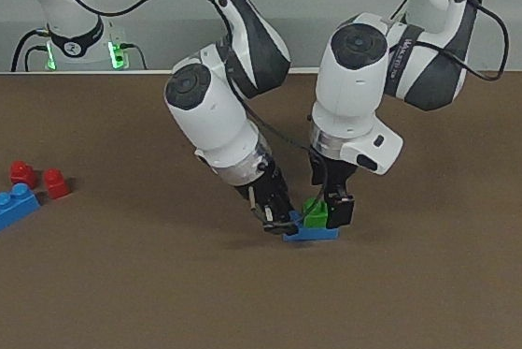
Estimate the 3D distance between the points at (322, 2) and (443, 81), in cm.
122.4
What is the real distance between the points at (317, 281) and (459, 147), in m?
0.413
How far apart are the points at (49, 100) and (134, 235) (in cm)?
38.4
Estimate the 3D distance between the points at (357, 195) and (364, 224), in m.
0.062
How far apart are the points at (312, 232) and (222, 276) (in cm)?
17.3
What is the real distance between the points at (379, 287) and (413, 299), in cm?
5.7
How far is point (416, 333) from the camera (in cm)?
91.0
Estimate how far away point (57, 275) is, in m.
0.957
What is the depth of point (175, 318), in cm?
91.7
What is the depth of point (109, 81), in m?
1.216
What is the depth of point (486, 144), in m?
1.132
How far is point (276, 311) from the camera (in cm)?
92.7
